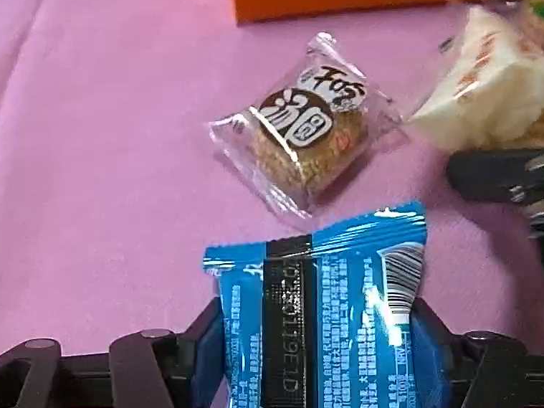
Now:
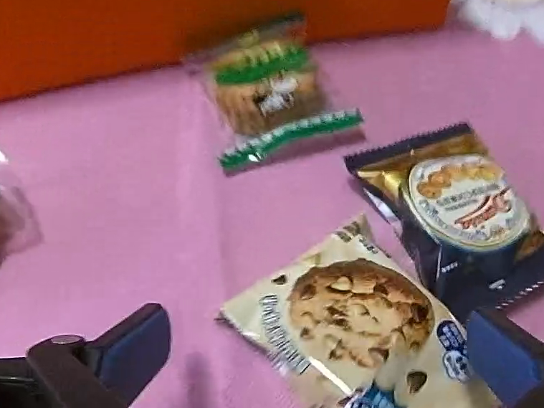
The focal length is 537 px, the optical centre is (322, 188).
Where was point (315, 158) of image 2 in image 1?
out of view
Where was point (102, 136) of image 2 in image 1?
[427, 55]
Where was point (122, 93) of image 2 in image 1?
[428, 21]
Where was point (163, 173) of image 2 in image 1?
hidden
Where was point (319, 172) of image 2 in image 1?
out of view
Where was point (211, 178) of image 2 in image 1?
out of view
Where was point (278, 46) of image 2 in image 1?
out of view
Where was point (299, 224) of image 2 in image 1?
out of view
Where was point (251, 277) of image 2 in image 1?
out of view
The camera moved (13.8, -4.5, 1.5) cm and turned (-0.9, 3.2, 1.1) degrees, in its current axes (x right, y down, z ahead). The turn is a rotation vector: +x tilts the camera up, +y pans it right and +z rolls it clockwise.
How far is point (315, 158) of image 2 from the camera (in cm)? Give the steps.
Match in image 1: out of view, so can't triangulate
Estimated depth ≈ 23.5 cm
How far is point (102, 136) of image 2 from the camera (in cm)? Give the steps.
Match in image 1: (427, 55)
Lens distortion: too large to triangulate
Estimated depth ≈ 23.5 cm
